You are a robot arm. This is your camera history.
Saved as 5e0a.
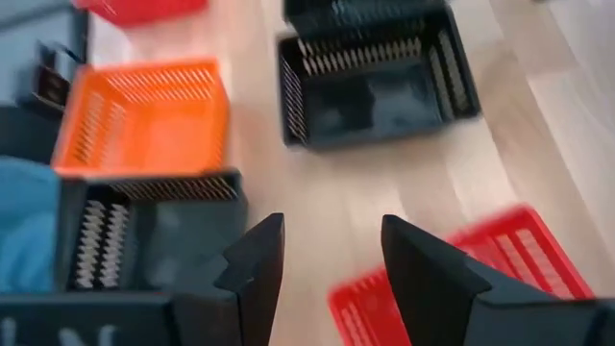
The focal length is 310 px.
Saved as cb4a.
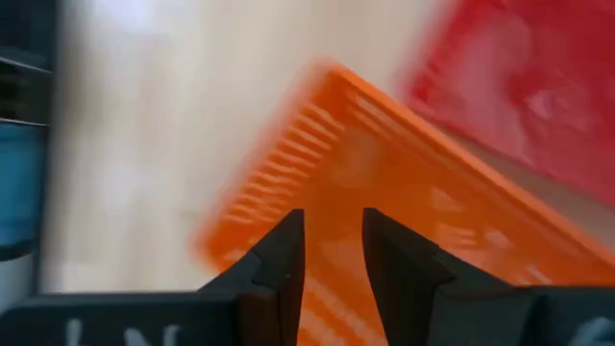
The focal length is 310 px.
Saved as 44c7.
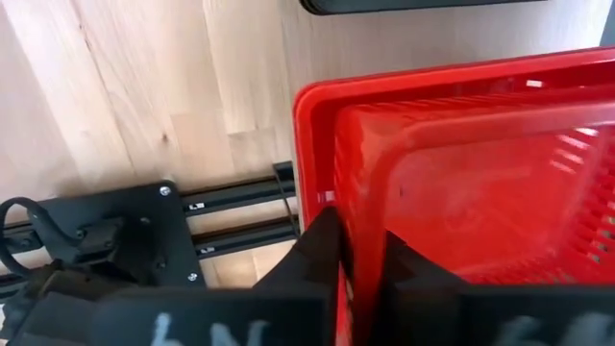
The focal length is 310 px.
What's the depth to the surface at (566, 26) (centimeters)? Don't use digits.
thirty-seven centimetres

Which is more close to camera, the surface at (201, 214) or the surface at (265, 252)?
the surface at (201, 214)

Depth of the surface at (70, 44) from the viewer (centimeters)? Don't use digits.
twenty-five centimetres

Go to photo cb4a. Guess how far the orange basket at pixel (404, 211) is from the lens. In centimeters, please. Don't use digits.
sixteen centimetres

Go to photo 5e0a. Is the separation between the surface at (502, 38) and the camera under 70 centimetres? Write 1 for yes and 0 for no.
1

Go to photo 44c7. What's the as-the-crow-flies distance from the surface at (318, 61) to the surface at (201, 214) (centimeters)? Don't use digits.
twenty centimetres

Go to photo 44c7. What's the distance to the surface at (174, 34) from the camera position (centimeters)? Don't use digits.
twenty-seven centimetres

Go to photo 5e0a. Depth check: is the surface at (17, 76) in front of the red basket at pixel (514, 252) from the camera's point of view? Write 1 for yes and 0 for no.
0

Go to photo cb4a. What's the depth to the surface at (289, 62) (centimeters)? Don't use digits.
seventeen centimetres

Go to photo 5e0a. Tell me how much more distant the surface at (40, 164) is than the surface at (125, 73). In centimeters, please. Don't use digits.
forty-three centimetres

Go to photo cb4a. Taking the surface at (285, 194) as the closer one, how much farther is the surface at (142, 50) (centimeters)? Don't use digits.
four centimetres

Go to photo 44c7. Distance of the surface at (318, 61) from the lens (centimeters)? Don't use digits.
thirty-one centimetres

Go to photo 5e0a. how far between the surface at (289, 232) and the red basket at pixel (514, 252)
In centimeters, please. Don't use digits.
twenty centimetres

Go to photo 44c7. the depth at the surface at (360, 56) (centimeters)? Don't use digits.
thirty-two centimetres

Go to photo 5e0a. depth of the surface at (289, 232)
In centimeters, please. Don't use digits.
thirty centimetres

